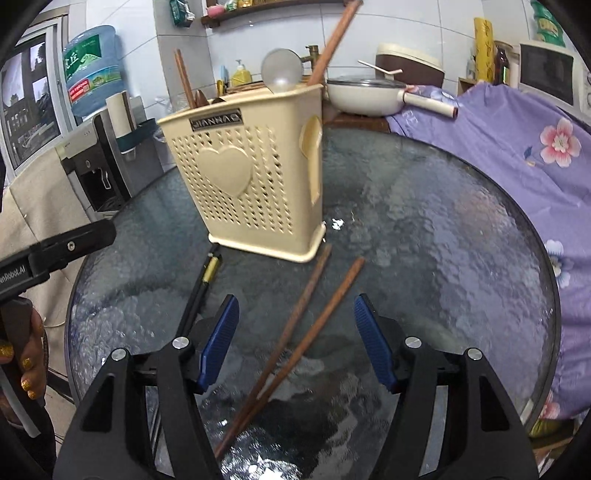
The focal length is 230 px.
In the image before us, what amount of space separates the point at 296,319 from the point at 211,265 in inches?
4.26

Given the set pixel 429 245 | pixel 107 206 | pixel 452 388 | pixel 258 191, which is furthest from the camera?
pixel 107 206

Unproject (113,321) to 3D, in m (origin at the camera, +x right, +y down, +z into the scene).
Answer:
(-0.208, 0.095, 0.186)

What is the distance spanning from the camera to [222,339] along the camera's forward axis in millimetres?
86

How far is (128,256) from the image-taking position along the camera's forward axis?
0.876 feet

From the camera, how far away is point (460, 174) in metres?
0.335

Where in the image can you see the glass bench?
[425,222]

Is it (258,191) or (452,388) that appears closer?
(452,388)

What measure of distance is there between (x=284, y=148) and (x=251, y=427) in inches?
7.75

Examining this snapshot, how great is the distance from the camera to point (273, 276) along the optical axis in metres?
0.218

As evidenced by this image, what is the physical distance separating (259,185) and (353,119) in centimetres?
60.0

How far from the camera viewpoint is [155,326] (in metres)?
0.183

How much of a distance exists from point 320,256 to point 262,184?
97 mm

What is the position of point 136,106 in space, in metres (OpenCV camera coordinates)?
(-0.670, -0.557, 0.665)

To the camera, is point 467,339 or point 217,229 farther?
point 217,229

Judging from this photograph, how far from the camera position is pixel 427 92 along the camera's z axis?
526mm

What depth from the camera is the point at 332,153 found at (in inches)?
16.93

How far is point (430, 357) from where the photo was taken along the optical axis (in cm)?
6.1
